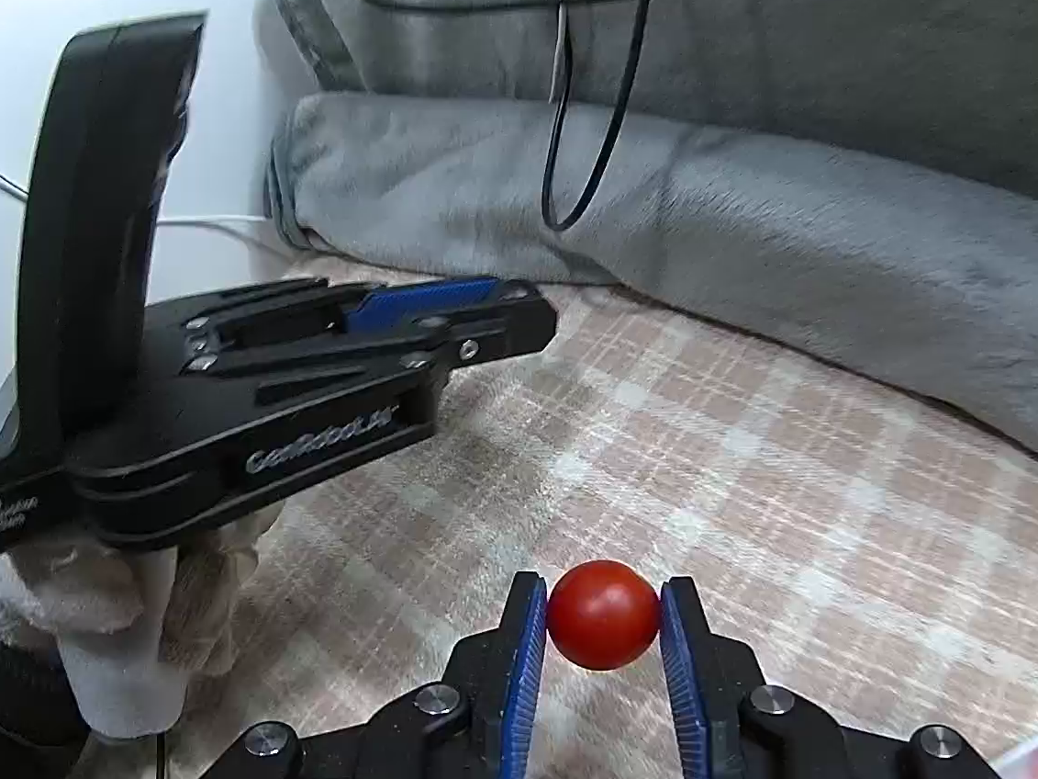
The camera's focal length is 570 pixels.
Please check if the red cherry tomato at x=604, y=608's width goes beyond 38 mm. (yes/no)
no
For this image, determine the depth of the grey blanket at x=829, y=252. I need it in mm. No need to be exact. Answer in a sentence.
From the lens, the grey blanket at x=829, y=252 is about 174 mm away.
